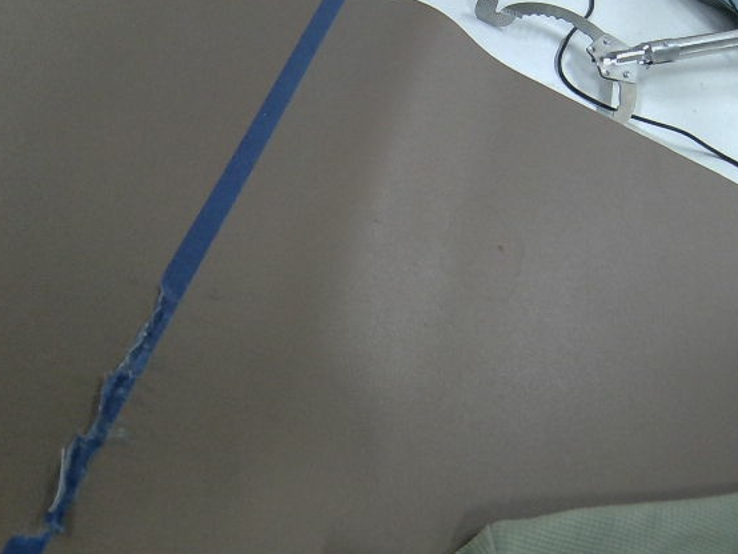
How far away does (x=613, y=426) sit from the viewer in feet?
0.854

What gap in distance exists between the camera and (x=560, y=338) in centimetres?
27.2

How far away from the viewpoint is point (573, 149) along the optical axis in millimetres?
326

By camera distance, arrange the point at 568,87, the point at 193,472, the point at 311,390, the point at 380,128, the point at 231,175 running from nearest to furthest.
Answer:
the point at 193,472 → the point at 311,390 → the point at 231,175 → the point at 380,128 → the point at 568,87

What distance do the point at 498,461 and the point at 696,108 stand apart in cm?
45.9

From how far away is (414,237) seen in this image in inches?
10.70

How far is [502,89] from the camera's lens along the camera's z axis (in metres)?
0.329

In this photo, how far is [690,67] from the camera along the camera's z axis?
1.897ft

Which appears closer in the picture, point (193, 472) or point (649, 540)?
point (193, 472)

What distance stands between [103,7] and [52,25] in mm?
24

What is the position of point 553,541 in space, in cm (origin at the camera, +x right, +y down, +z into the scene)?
(6.9, 10.0, 23.1)

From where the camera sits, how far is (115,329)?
0.219m

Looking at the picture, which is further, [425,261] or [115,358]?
[425,261]

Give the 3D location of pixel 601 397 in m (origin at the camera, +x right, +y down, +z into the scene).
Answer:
(0.101, 0.052, 0.265)

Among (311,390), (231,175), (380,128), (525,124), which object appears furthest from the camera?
(525,124)

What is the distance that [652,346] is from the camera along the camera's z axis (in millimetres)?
285

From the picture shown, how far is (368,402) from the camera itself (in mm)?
234

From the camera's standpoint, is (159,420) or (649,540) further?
(649,540)

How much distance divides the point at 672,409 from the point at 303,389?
16.7 centimetres

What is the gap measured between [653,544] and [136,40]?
0.301m

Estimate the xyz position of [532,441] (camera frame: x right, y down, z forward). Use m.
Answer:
(0.065, 0.066, 0.246)

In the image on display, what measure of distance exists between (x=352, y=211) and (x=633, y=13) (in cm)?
47.1

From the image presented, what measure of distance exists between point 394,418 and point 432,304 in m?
0.052
